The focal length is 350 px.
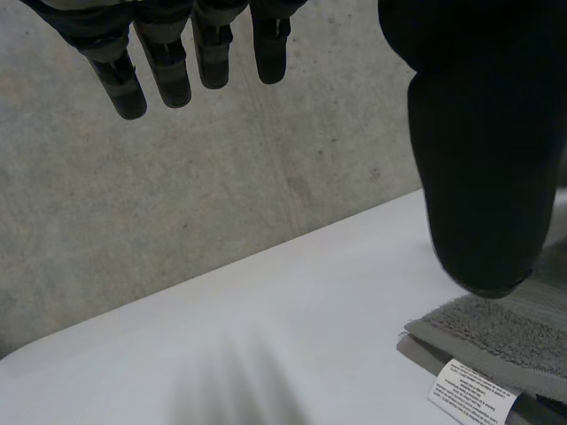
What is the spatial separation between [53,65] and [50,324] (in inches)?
17.46

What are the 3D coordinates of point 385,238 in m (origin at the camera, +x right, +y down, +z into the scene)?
(0.171, 0.039, 0.587)

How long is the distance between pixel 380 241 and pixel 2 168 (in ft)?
2.082

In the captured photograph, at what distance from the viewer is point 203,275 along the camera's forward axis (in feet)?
2.183

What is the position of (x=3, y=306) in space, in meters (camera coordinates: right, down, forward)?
(-0.475, 0.155, 0.583)

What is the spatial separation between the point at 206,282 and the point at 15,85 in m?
0.451

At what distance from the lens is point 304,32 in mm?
696

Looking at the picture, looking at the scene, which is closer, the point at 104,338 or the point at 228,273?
the point at 104,338

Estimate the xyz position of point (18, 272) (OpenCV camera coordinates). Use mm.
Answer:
(-452, 97, 585)

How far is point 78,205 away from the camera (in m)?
0.603

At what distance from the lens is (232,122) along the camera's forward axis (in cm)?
67.0

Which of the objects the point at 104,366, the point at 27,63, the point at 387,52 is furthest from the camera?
the point at 387,52

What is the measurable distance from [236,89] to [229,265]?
34.0 centimetres

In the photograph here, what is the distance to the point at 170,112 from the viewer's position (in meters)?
0.634

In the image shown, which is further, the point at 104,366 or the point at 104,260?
the point at 104,260

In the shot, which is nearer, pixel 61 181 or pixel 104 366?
pixel 104 366

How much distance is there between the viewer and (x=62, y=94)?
0.581 metres

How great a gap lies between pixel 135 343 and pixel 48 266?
0.248 meters

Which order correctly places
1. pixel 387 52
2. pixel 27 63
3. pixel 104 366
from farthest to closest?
pixel 387 52 → pixel 27 63 → pixel 104 366

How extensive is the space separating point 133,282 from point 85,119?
0.985 feet

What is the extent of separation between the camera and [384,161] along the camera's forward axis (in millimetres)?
777

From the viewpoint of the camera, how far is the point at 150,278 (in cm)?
65.0

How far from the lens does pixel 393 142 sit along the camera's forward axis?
780 millimetres
